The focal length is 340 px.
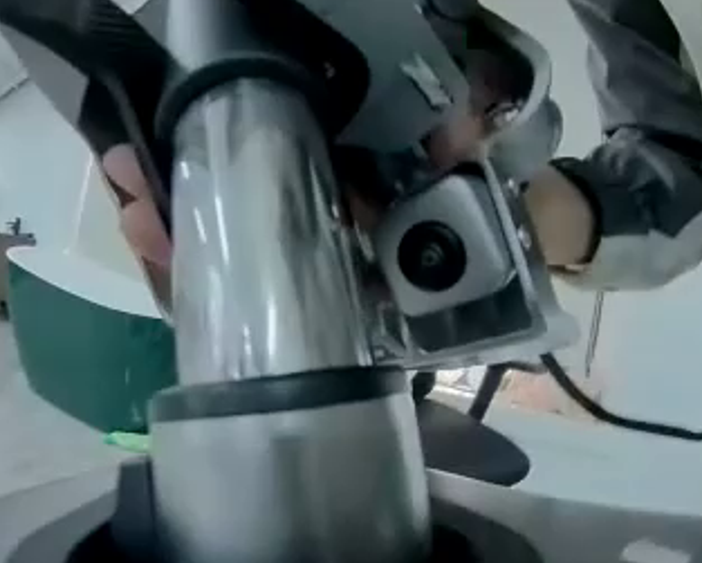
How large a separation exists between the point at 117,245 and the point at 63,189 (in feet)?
2.943

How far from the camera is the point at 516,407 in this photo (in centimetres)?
131.7

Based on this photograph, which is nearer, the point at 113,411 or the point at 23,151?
the point at 113,411

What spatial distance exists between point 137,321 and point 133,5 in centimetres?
264.5

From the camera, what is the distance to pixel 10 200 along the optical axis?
2364mm

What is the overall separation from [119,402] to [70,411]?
11.51 inches

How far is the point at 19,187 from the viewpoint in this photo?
235.6 cm

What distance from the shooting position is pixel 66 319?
1.005 m

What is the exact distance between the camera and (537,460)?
118.9 cm

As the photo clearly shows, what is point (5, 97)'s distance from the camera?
2768 millimetres

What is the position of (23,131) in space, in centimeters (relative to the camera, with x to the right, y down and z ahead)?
(-346.8, -176.0, 246.4)

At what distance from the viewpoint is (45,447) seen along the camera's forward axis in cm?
77.7

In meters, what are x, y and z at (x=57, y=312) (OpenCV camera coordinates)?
(-1.139, 0.118, 1.010)

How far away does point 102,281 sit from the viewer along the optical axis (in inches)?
61.13

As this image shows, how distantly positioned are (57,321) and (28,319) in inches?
8.92

